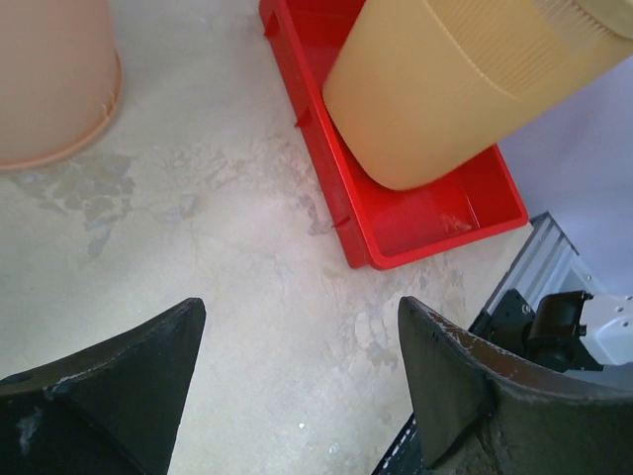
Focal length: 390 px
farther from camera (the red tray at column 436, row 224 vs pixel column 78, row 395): The red tray at column 436, row 224.
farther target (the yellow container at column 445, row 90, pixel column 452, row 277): Pixel column 452, row 277.
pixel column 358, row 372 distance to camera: 452 millimeters.
